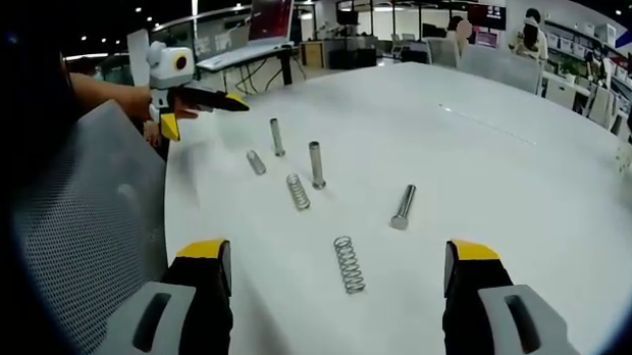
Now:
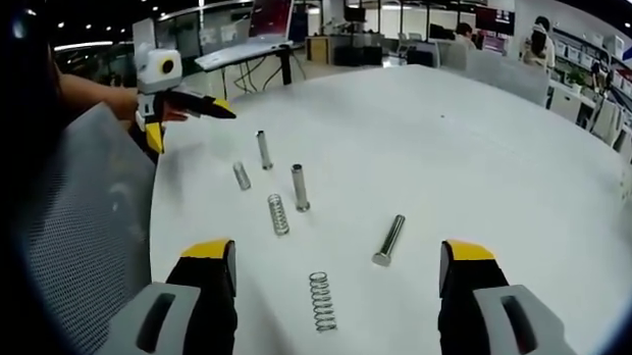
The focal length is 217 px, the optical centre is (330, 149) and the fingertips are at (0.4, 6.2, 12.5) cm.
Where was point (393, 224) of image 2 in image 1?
[405, 192]
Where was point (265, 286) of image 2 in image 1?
[289, 260]
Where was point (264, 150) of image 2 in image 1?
[277, 137]
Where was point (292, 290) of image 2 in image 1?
[317, 258]
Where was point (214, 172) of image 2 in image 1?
[227, 162]
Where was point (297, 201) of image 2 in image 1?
[313, 179]
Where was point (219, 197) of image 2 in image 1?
[234, 184]
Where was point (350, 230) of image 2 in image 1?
[366, 200]
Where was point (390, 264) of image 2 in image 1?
[407, 227]
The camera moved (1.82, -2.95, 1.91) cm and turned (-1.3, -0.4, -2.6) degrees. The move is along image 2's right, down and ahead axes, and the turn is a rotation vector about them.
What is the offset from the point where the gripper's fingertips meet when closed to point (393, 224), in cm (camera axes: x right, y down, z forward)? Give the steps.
In image 1: (405, 192)
Lens distortion: small
Corrected for the turn = (405, 192) rotated by (1.3, 0.4, 2.6) degrees = (404, 190)
Disparity in y = 190 - 224 = -34 px
Pixels from centre = 190 - 149 = 41 px
Depth = (focal length * move down - pixels from centre * move ahead) / disparity = (217 * (-2.95) - 41 * 1.91) / (-34) = (-640.15 - 78.31) / (-34) = -718.46 / (-34) = 21.1 cm
Right of the camera: about 6.7 cm
Down from the camera: about 7.8 cm
From the fingertips = (right, down, depth) - fingertips = (6.7, 7.8, 21.1) - (0.4, 6.2, 12.5) = (6.3, 1.6, 8.6) cm
Between the fingers? no
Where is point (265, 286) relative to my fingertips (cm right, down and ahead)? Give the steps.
In image 1: (289, 260)
Lens distortion: too large to triangulate
Depth by eye: about 15.6 cm
Right of the camera: about -5.7 cm
Down from the camera: about 11.9 cm
From the fingertips = (right, down, depth) - fingertips = (-5.7, 11.9, 15.6) - (0.4, 6.2, 12.5) = (-6.1, 5.7, 3.1) cm
Between the fingers? no
